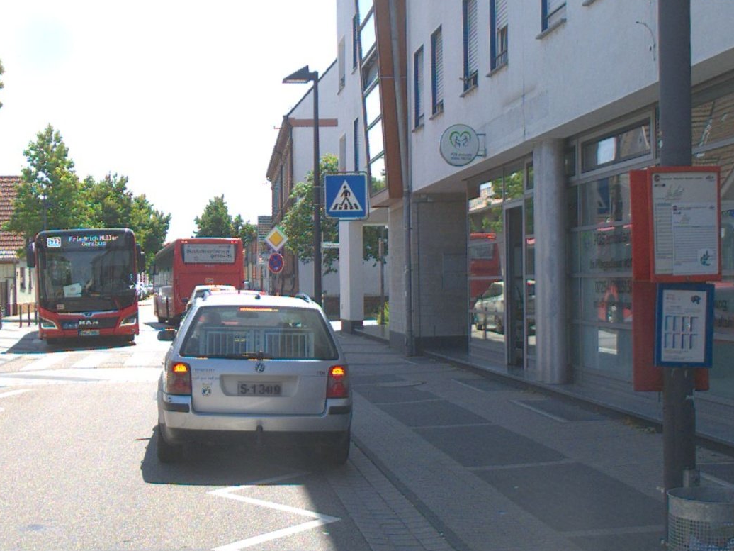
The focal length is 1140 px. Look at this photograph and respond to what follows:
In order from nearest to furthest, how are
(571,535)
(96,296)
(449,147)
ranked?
(571,535) < (449,147) < (96,296)

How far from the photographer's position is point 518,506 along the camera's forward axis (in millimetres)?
8138

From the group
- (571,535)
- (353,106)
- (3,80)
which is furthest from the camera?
(353,106)

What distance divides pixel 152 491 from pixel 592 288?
7959 mm

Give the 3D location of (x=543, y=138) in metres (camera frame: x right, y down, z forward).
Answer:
(2.29, -1.69, 15.19)

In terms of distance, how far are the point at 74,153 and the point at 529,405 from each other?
48.5 metres

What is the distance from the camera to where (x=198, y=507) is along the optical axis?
8.03m

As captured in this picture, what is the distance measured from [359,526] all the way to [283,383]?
218cm

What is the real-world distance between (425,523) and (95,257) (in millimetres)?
22626

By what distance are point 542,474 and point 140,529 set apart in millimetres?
3588

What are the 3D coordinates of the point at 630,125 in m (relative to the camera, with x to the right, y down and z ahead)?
(2.95, -1.61, 13.21)

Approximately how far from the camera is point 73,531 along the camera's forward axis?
7133mm

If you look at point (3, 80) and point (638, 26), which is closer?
point (638, 26)

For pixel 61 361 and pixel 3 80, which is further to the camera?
pixel 61 361

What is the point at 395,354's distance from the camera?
2298 cm

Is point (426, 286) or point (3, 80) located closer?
point (3, 80)

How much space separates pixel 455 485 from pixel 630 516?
5.46ft

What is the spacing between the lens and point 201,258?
39.7 m

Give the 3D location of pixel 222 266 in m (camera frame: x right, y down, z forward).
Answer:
(-5.07, -0.32, 39.86)

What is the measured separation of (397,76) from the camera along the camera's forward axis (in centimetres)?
2354

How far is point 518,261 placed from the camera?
69.0 ft

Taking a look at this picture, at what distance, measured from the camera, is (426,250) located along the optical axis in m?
23.5

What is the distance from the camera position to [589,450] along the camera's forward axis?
10.2m
